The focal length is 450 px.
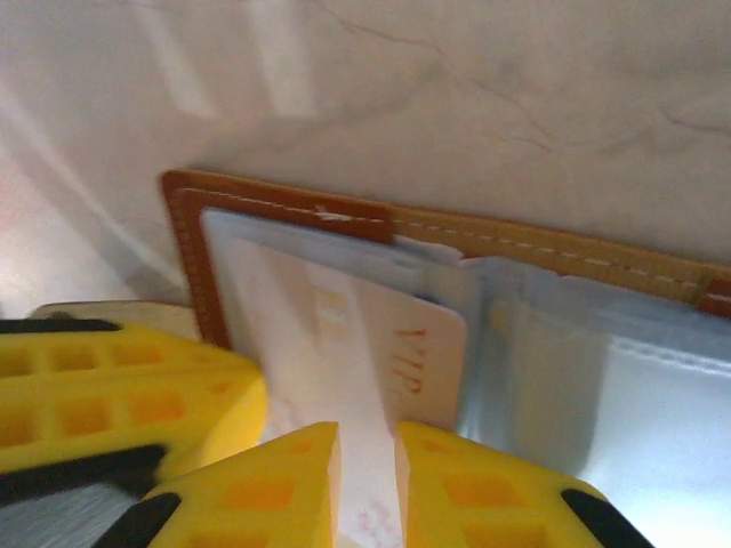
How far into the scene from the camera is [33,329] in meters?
0.096

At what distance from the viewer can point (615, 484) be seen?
7.3cm

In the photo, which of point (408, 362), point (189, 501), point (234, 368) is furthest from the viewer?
point (234, 368)

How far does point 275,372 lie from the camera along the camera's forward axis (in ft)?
0.351

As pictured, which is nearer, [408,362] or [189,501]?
[189,501]

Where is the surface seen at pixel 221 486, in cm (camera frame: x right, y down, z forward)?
(-2.1, 3.1, 6.6)

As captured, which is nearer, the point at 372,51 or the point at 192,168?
the point at 372,51

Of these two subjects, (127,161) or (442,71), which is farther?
(127,161)

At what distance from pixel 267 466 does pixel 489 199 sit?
0.180ft

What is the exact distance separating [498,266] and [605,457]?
3.5 cm

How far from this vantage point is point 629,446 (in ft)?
0.226

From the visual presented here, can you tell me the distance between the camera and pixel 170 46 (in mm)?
86

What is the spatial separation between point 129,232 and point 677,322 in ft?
0.416

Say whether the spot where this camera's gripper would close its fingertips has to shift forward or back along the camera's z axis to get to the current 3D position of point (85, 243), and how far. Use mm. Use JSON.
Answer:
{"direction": "forward", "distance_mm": 48}

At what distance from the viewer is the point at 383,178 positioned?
0.253 ft

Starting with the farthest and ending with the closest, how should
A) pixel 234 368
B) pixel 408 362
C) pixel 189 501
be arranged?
pixel 234 368 → pixel 408 362 → pixel 189 501

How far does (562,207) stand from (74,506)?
84 mm

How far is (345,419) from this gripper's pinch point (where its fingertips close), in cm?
0.9

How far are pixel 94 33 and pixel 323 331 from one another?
8.0cm

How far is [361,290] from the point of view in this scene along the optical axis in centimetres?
8.1

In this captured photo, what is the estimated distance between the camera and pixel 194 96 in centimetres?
8.9

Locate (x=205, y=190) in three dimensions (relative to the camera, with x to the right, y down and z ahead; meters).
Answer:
(-0.033, -0.018, 0.094)

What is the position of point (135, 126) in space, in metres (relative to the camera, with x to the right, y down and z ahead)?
(-0.052, -0.034, 0.103)

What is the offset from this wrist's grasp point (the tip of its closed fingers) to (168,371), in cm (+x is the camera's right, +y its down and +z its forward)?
(-4.3, -1.4, 0.3)

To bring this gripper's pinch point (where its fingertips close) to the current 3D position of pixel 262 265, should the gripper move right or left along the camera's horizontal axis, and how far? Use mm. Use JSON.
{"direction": "left", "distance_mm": 22}

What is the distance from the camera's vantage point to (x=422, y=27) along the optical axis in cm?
6.3
